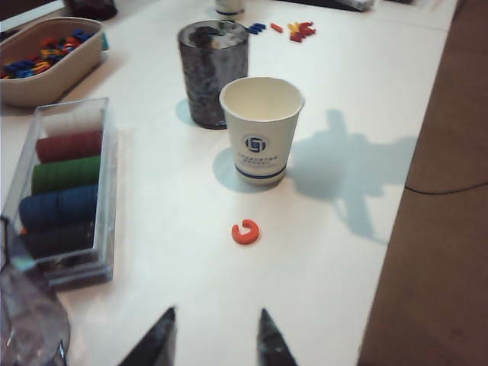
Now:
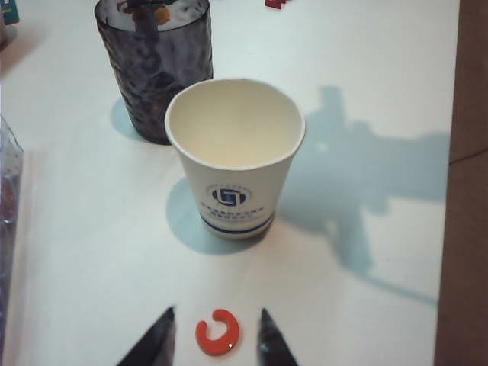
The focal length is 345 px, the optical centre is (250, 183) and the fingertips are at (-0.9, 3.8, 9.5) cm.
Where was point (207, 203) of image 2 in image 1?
[241, 152]
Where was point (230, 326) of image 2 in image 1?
[253, 229]
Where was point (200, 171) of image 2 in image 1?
[239, 126]
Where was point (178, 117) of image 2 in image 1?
[228, 96]
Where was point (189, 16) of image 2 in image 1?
[234, 42]
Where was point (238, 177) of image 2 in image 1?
[261, 128]
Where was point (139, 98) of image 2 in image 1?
[199, 95]
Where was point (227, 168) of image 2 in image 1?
[255, 121]
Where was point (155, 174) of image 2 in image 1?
[205, 147]
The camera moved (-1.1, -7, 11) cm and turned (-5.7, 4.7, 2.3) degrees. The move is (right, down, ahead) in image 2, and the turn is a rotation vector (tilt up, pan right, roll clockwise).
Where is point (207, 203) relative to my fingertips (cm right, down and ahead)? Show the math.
Same point in image 1: (241, 152)
Lens distortion: small
Corrected for the turn = (241, 152) rotated by (5.7, -4.7, -2.3) degrees = (210, 118)
Disparity in y = 118 - 203 = -85 px
Pixels from centre = 118 - 183 = -65 px
Depth = (focal length * move down - pixels from centre * move ahead) / disparity = (345 * (-7) - (-65) * 11) / (-85) = (-2415 - (-715)) / (-85) = -1700 / (-85) = 20.0 cm
Right of the camera = (x - centre x) * depth / focal length = (207 - 250) * 20.0 / 345 = -2.5 cm
Down from the camera = (y - centre y) * depth / focal length = (203 - 183) * 20.0 / 345 = 1.2 cm
From the fingertips = (right, down, depth) - fingertips = (-2.5, 1.2, 20.0) - (-0.9, 3.8, 9.5) = (-1.6, -2.6, 10.5) cm
Between the fingers? no
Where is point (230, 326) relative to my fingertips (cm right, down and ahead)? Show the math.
Same point in image 1: (253, 229)
Lens distortion: small
Corrected for the turn = (253, 229) rotated by (5.7, -4.7, -2.3) degrees = (226, 195)
Disparity in y = 195 - 326 = -131 px
Pixels from centre = 195 - 183 = 12 px
Depth = (focal length * move down - pixels from centre * move ahead) / disparity = (345 * (-7) - 12 * 11) / (-131) = (-2415 - 132) / (-131) = -2547 / (-131) = 19.4 cm
Right of the camera = (x - centre x) * depth / focal length = (230 - 250) * 19.4 / 345 = -1.1 cm
Down from the camera = (y - centre y) * depth / focal length = (326 - 183) * 19.4 / 345 = 8.0 cm
From the fingertips = (right, down, depth) - fingertips = (-1.1, 8.0, 19.4) - (-0.9, 3.8, 9.5) = (-0.2, 4.2, 9.9) cm
Between the fingers? no
